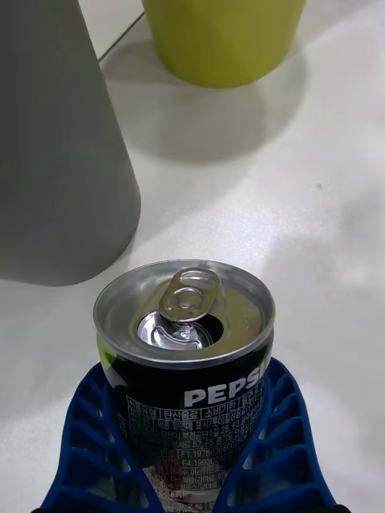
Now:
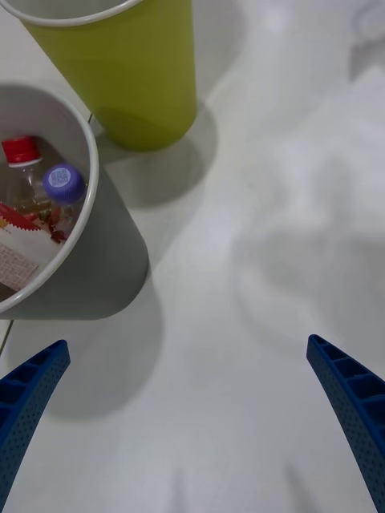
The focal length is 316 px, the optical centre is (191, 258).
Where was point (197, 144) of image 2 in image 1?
[269, 101]
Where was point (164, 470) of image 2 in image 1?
out of view
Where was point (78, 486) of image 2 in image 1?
out of view
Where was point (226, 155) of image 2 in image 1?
[303, 131]
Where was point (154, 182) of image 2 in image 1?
[188, 130]
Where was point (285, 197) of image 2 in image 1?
[364, 222]
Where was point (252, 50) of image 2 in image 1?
out of view
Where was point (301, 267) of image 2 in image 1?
[348, 335]
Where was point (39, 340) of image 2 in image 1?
out of view
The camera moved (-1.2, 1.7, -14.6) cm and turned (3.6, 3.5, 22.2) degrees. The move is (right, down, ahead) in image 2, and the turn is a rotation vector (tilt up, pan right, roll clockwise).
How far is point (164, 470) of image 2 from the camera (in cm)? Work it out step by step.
In image 1: out of view, so can't triangulate
Estimated depth ≈ 36.8 cm
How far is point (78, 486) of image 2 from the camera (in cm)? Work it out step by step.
In image 1: out of view, so can't triangulate
Estimated depth ≈ 37.8 cm
